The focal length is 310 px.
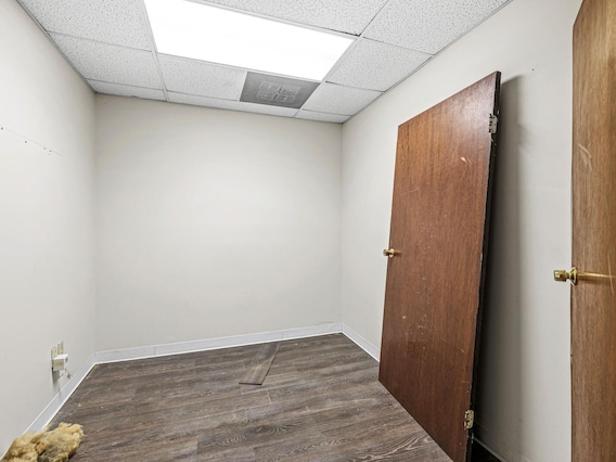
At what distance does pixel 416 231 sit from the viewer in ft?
6.60

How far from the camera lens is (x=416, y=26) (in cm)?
172

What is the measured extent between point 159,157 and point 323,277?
203 cm

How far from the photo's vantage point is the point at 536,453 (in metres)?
1.37

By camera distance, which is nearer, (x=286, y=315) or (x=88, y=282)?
(x=88, y=282)

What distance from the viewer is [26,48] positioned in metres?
1.67

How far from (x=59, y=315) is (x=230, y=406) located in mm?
1279

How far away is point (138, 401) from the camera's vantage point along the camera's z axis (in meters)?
2.12

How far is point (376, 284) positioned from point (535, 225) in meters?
1.49

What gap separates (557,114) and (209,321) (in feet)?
9.90

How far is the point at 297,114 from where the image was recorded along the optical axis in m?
3.12

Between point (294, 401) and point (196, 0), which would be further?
point (294, 401)

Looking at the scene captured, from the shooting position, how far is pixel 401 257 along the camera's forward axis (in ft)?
7.14

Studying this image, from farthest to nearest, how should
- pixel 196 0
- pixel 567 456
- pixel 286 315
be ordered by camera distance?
pixel 286 315, pixel 196 0, pixel 567 456

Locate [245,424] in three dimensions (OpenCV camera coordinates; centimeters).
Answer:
(-38, 118, 188)

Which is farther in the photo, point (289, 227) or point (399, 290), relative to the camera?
point (289, 227)

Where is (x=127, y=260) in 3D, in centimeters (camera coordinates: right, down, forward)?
(-162, 27, 280)

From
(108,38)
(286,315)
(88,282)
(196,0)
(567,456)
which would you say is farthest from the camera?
(286,315)

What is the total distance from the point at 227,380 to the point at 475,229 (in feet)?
6.83

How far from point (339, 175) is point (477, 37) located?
74.4 inches

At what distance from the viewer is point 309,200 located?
3.34 metres

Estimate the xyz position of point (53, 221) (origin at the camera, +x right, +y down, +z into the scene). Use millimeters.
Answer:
(-1618, -58, 1989)

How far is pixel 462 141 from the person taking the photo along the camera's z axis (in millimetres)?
1672
